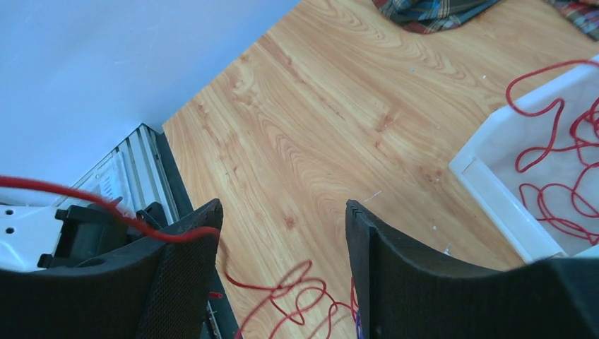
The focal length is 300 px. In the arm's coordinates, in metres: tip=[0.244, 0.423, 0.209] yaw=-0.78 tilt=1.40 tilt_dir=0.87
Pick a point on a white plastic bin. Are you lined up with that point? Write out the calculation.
White plastic bin: pixel (510, 132)
Spot straight below the gripper: (373, 274)
Gap right in the image ~ 0.141 m
Gap up in the image ~ 0.095 m
Image right, in the arm's axes = (cos(yaw), sin(yaw)) = (cos(-0.78), sin(-0.78)) = (0.711, -0.703)
Image up, in the arm's axes = (-sin(yaw), cos(yaw)) = (0.703, 0.711)
Move = gap right * image right + gap up * image up = 0.141 * (0.711, -0.703) + 0.095 * (0.703, 0.711) = (0.167, -0.032) m
New position = tip + move = (0.244, 0.423) + (0.167, -0.032) = (0.411, 0.391) m
Distance to move = sqrt(0.167**2 + (-0.032)**2) = 0.170 m
Lined up (within 0.02 m)? 0.170 >= 0.02, so no
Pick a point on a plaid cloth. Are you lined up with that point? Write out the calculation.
Plaid cloth: pixel (425, 17)
Spot straight below the gripper: (373, 274)
Gap right in the image ~ 0.113 m
Gap up in the image ~ 0.304 m
Image right, in the arm's axes = (cos(yaw), sin(yaw)) = (cos(-0.78), sin(-0.78)) = (0.711, -0.703)
Image up, in the arm's axes = (-sin(yaw), cos(yaw)) = (0.703, 0.711)
Move = gap right * image right + gap up * image up = 0.113 * (0.711, -0.703) + 0.304 * (0.703, 0.711) = (0.294, 0.137) m
New position = tip + move = (0.244, 0.423) + (0.294, 0.137) = (0.538, 0.560) m
Distance to move = sqrt(0.294**2 + 0.137**2) = 0.324 m
Lined up (within 0.02 m)? 0.324 >= 0.02, so no
